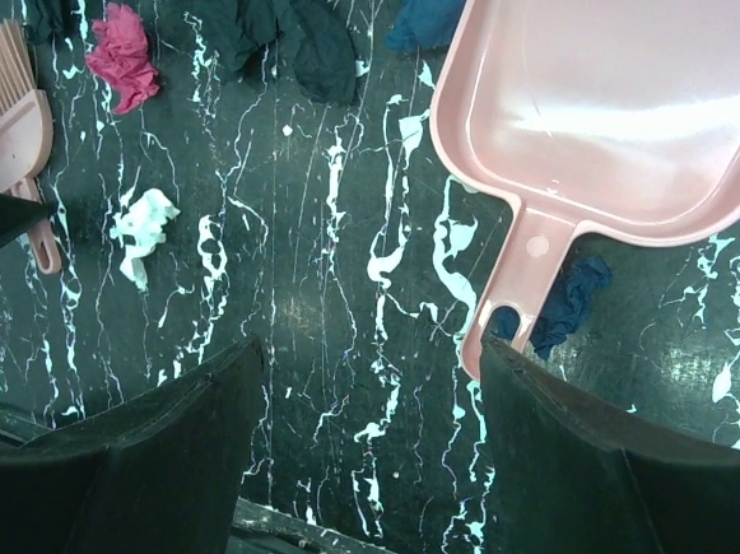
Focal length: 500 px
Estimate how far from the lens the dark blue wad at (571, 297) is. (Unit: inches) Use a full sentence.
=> The distance from the camera to the dark blue wad at (571, 297) is 9 inches.
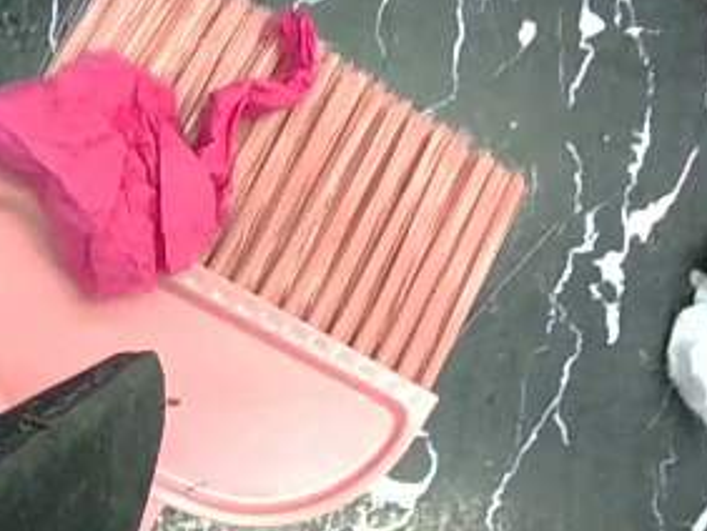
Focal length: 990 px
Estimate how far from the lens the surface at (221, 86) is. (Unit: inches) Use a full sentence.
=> The distance from the camera to the surface at (221, 86) is 9 inches.
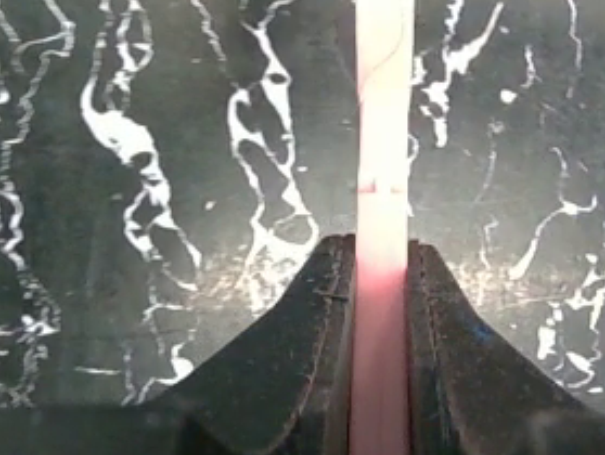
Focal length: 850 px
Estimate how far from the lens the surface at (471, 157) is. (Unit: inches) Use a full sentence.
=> The distance from the camera to the surface at (471, 157) is 14 inches.
